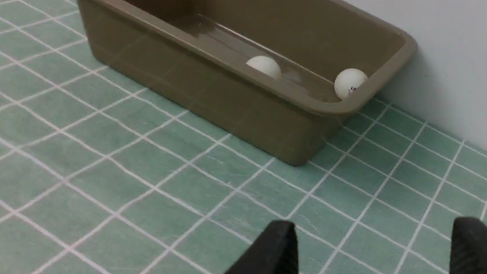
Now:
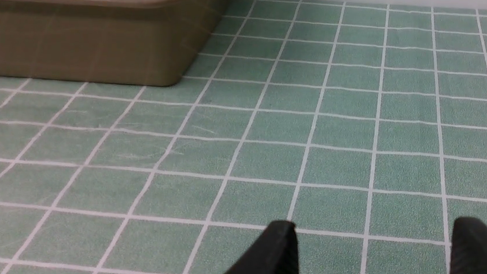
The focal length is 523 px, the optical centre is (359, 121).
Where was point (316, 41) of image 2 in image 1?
[427, 171]
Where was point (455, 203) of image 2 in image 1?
out of view
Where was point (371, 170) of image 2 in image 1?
out of view
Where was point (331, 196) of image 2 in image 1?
out of view
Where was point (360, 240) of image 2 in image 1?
out of view
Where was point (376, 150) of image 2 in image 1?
out of view
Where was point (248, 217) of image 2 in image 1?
out of view
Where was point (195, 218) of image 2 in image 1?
out of view
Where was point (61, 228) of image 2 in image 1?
[171, 271]
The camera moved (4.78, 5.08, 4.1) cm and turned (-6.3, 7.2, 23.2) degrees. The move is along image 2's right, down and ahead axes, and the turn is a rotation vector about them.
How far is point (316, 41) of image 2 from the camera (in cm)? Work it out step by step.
In image 1: (427, 171)
Lens distortion: small
Without the rotation = (427, 171) rotated by (6.3, -7.2, -23.2) degrees = (365, 97)
Shift in y = 97 - 41 = 56 px
Pixels from centre = 97 - 121 = -24 px
Depth = (focal length * move down - pixels from centre * move ahead) / shift = (523 * 5.08 - (-24) * 4.1) / 56 = (2656.84 - (-98.4)) / 56 = 2755.24 / 56 = 49.2 cm
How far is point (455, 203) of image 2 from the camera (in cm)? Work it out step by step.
In image 1: out of view, so can't triangulate
Estimated depth ~ 32.5 cm
